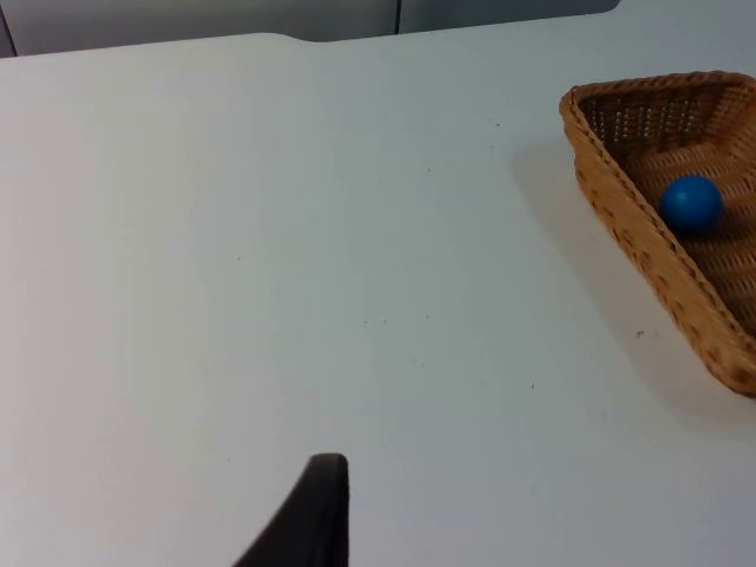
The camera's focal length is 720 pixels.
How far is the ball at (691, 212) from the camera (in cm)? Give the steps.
Real span ≈ 4.5 cm
Opposite edges: (691, 175), (691, 234)
Span in the image = 234 − 175 = 59 px
Depth = focal length × real span / span in the image = 720 × 4.5 / 59 = 54.9 cm
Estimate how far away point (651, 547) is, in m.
0.41
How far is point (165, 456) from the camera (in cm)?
42.4
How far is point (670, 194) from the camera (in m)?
0.56
